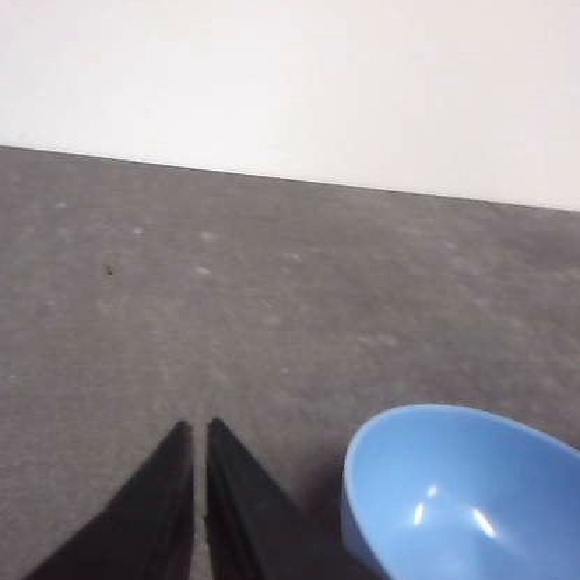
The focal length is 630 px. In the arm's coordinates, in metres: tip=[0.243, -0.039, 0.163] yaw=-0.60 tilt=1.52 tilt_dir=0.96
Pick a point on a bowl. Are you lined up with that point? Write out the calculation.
Bowl: at (491, 524)
Going straight down, the gripper lands: below the picture
Error right in the picture ≈ 0.163 m
Error up in the picture ≈ 0.137 m
Picture right, in the arm's axes = (cos(yaw), sin(yaw)) = (cos(-0.60), sin(-0.60)) = (0.825, -0.565)
Picture up, in the arm's axes = (-sin(yaw), cos(yaw)) = (0.565, 0.825)
Move = error right × picture right + error up × picture up = 0.163 × (0.825, -0.565) + 0.137 × (0.565, 0.825) = (0.212, 0.021) m
Target = tip + move = (0.243, -0.039) + (0.212, 0.021) = (0.455, -0.018) m
Length of the move = √(0.212² + 0.021²) = 0.213 m
Lined up (within 0.02 m)? 0.213 ≥ 0.02, so no
